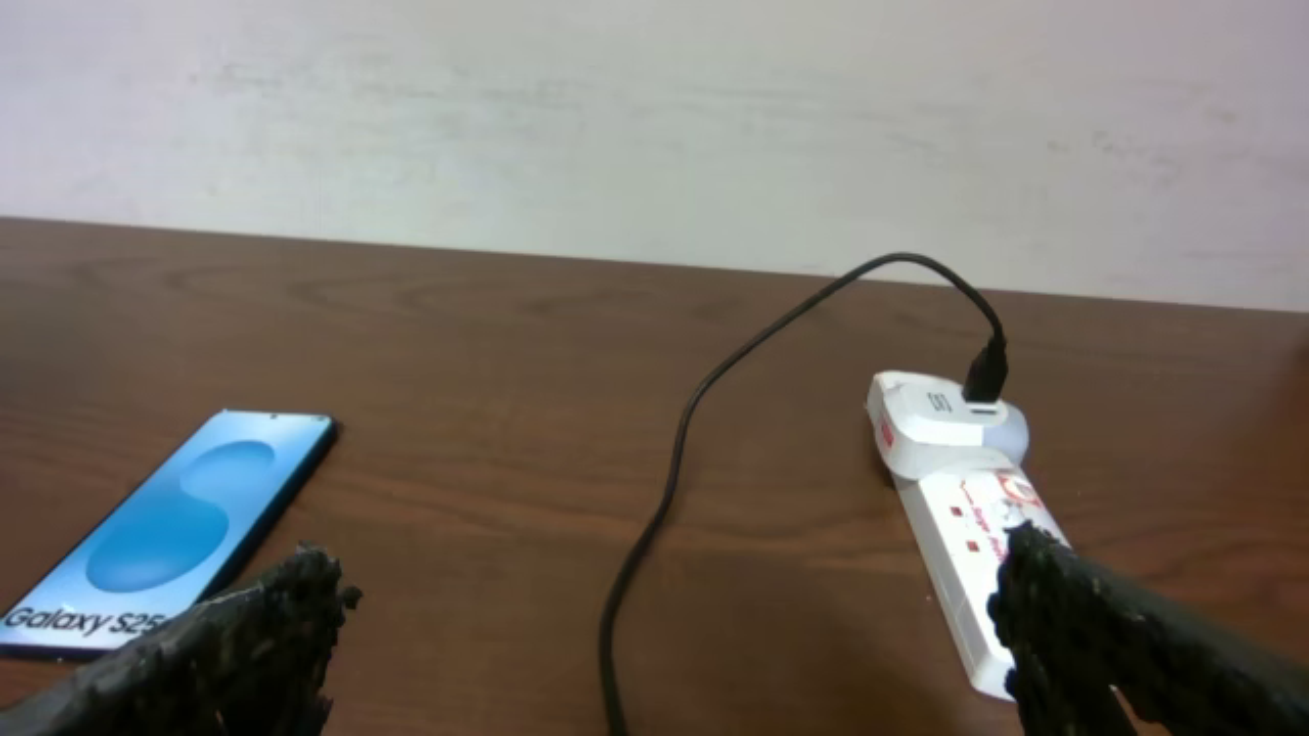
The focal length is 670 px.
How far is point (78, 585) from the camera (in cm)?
27.8
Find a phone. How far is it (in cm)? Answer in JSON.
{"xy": [170, 544], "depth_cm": 29.8}
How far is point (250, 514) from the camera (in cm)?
31.5
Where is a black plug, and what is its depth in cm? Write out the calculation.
Location: (988, 371)
Endpoints: (977, 402), (999, 338)
Size in pixels = √((999 - 977)² + (402 - 338)²) = 68 px
True size ≈ 3.4 cm
Distance = focal length × true size / size in pixels = 670 × 3.4 / 68 = 33.5 cm
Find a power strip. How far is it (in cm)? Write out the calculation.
Location: (952, 442)
Endpoints: (919, 546), (1039, 499)
Size in pixels = √((1039 - 919)² + (546 - 499)²) = 129 px
True size ≈ 6.4 cm
Distance = focal length × true size / size in pixels = 670 × 6.4 / 129 = 33.2 cm
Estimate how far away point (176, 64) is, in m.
0.56
